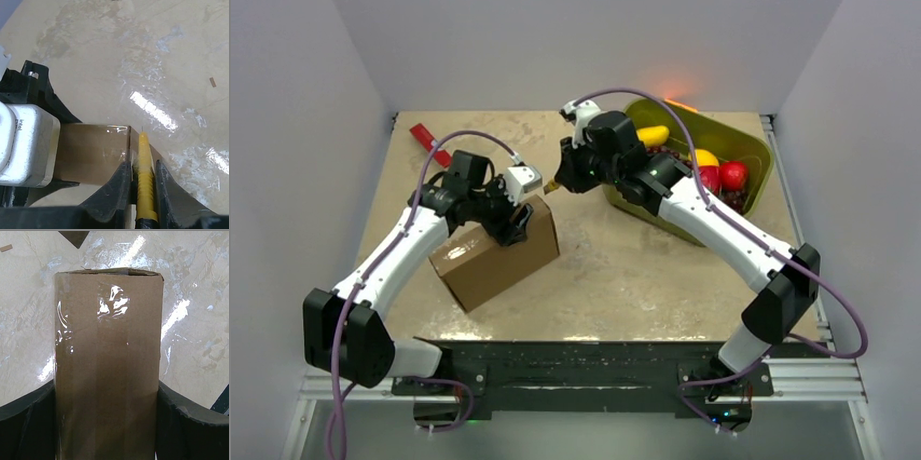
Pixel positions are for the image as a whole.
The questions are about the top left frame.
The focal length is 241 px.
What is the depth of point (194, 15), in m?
0.439
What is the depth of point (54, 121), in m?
0.136
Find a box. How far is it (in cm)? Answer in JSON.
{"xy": [93, 153], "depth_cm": 24.3}
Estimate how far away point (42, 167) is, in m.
0.125
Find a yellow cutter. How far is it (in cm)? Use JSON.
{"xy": [145, 178], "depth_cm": 12.3}
